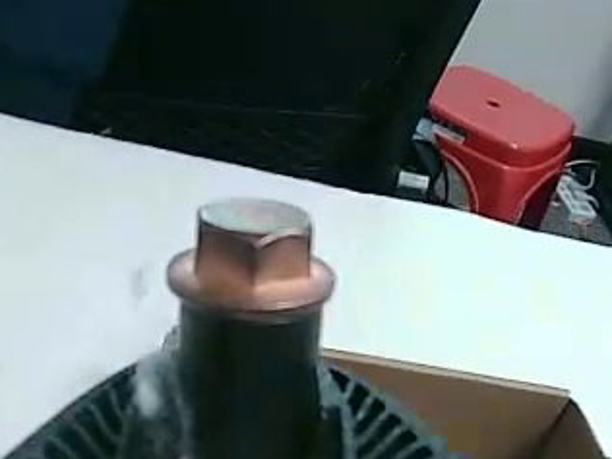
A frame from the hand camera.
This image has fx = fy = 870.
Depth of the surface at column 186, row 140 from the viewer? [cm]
About 81.2 centimeters.
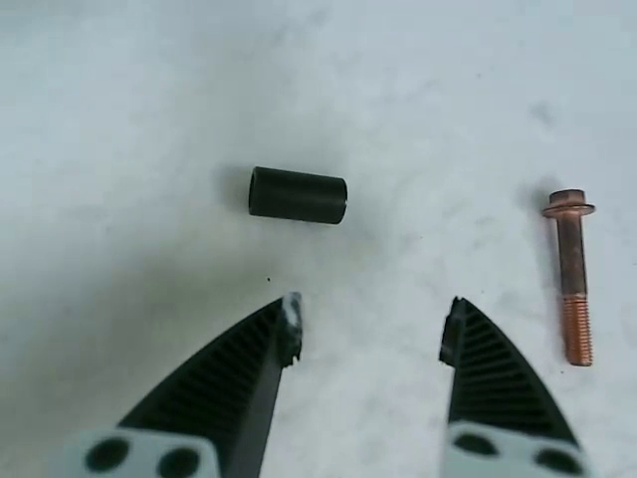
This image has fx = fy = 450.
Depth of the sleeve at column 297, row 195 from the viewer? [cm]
About 16.3 centimeters.
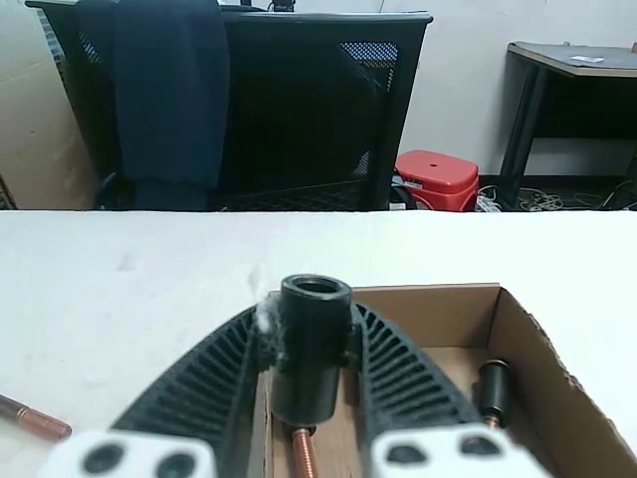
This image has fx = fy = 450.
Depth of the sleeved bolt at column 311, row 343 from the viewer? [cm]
About 12.6 centimeters.
